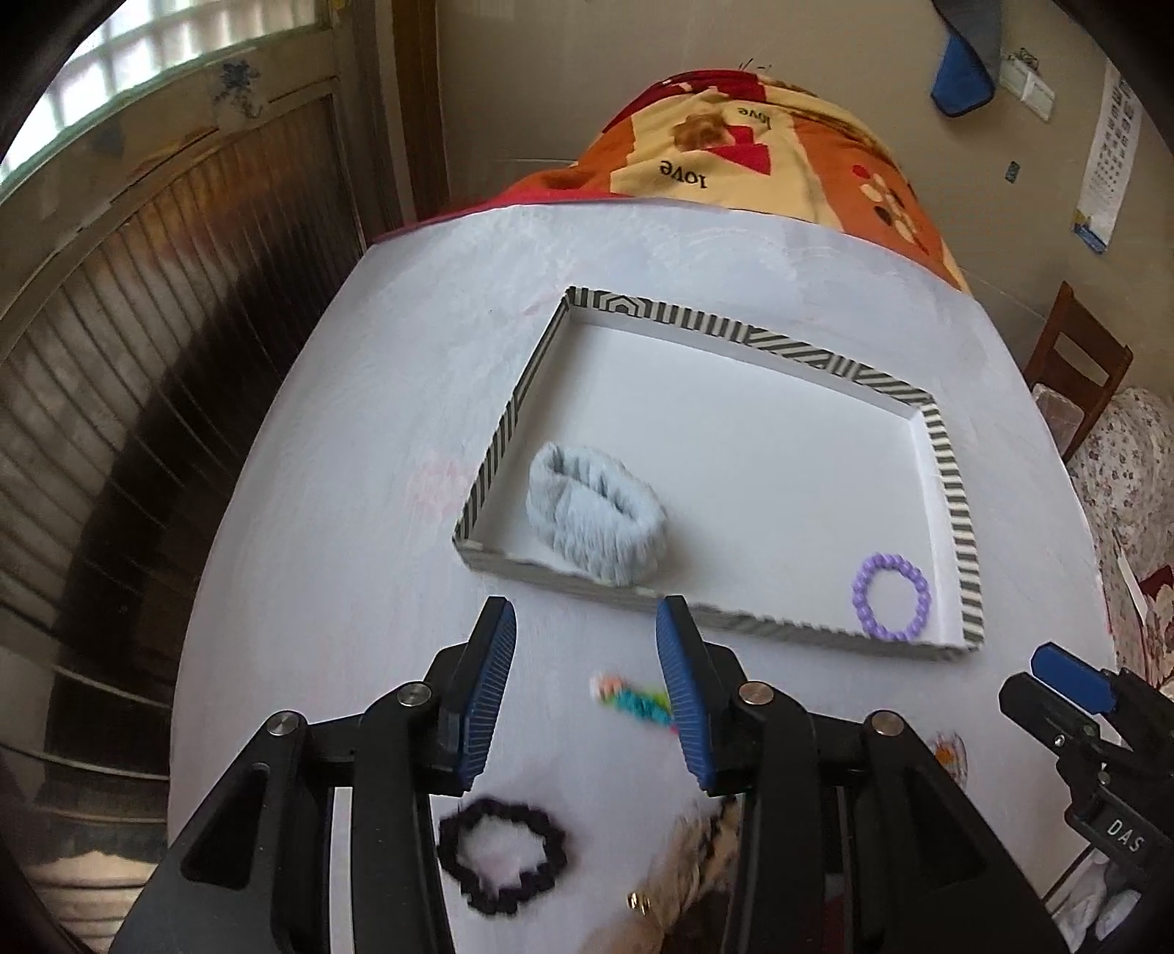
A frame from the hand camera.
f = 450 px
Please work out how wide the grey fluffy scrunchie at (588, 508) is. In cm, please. Somewhere near 5.5 cm.
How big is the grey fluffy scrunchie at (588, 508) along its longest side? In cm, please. Around 8.0 cm, longest side.
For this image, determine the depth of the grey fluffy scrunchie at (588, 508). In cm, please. That's 22.1 cm.
